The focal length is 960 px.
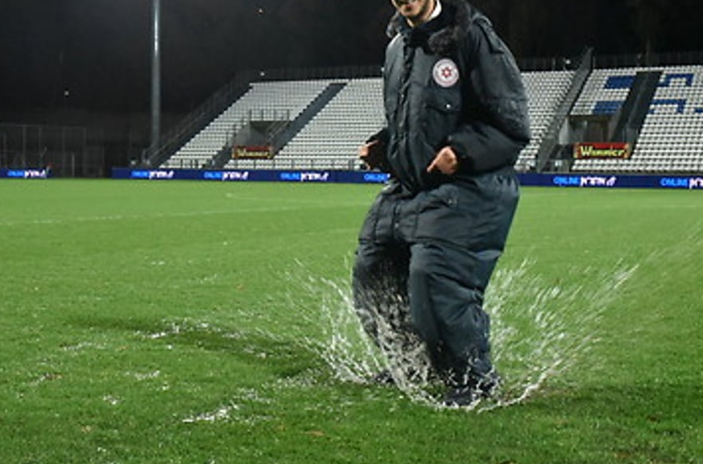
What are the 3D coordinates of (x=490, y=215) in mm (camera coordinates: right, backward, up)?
(601, -4147, 73)

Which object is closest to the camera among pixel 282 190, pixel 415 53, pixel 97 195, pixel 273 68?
pixel 415 53

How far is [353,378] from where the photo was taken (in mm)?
4645

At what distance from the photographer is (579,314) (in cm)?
699

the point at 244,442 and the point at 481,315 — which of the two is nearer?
the point at 244,442

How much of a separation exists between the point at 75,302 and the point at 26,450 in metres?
3.70

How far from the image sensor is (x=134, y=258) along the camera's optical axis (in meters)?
10.2

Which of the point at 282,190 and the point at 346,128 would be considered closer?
the point at 282,190

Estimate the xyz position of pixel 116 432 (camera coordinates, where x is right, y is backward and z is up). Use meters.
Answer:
(-0.89, -3.69, -0.76)

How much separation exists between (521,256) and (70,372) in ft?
23.1

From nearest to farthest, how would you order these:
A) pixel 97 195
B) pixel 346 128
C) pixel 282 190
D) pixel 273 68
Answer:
1. pixel 97 195
2. pixel 282 190
3. pixel 346 128
4. pixel 273 68

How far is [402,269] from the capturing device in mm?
4487

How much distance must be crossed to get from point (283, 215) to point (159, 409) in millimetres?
14093

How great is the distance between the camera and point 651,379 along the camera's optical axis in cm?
476

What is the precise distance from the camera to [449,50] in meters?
4.04

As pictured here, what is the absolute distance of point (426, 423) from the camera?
382 centimetres

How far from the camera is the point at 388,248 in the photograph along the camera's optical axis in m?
4.43

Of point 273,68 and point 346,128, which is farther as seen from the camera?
point 273,68

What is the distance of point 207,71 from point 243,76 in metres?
2.82

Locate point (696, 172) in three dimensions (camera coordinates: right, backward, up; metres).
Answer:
(14.20, -39.01, 2.45)

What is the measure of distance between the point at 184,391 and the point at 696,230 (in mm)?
12323

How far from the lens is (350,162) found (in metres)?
44.6

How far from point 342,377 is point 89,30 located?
55.2 metres
